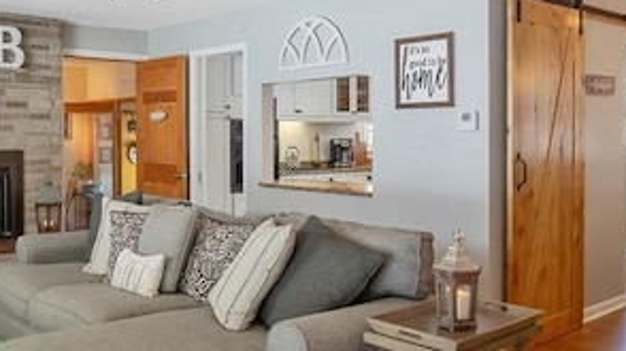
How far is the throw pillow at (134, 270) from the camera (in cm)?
354.7
